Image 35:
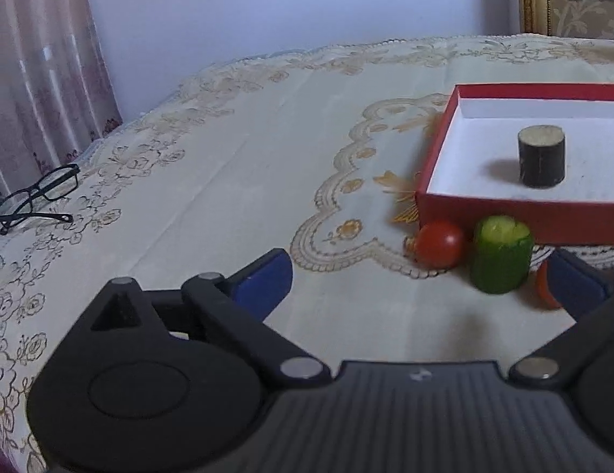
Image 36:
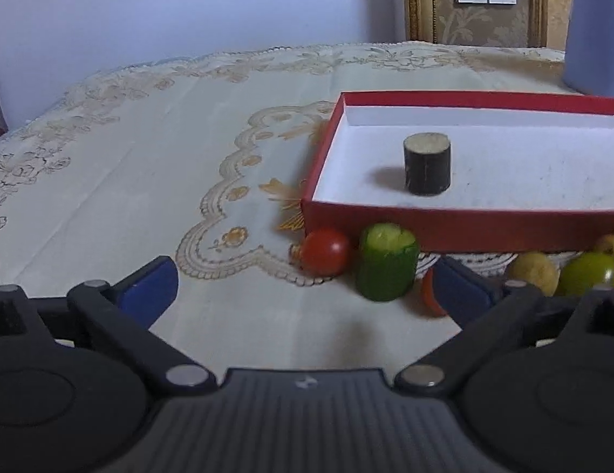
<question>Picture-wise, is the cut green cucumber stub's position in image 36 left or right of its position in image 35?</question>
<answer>Left.</answer>
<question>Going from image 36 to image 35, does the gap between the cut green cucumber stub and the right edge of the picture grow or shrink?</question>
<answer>Shrink.</answer>
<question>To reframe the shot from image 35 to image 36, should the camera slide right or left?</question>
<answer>Right.</answer>
